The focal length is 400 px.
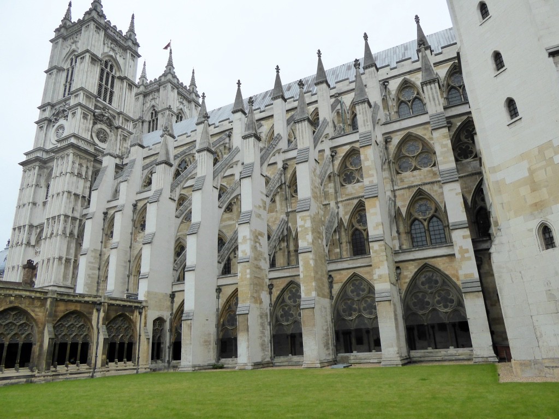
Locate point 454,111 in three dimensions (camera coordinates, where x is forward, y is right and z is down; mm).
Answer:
(22359, 9666, -5444)

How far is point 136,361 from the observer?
21.7 metres

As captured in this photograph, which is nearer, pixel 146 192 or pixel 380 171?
pixel 380 171

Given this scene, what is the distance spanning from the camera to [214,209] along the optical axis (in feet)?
81.5

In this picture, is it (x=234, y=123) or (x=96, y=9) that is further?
(x=96, y=9)

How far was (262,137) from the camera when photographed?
31.9 meters

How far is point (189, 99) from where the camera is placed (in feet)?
178

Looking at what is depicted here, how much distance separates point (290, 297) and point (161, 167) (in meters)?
12.6

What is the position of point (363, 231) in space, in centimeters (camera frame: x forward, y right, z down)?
(2339, 484, 125)

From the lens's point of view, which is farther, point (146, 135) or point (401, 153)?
point (146, 135)

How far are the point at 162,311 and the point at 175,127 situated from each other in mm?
26747

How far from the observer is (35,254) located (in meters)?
37.2

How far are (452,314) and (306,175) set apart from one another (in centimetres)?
958

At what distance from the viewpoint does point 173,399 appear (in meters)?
10.2

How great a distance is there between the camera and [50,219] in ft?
117

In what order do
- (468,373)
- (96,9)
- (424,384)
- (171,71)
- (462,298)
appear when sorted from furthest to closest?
1. (171,71)
2. (96,9)
3. (462,298)
4. (468,373)
5. (424,384)

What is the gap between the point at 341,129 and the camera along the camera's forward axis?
27609mm

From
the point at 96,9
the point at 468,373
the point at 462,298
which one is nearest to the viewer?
the point at 468,373

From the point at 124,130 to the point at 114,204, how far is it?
12.5 meters

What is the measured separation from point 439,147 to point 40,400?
1864 centimetres

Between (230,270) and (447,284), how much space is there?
44.6ft

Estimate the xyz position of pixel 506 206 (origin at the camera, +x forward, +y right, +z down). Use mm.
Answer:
(12898, 7229, -96)

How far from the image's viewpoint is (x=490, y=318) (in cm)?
1769
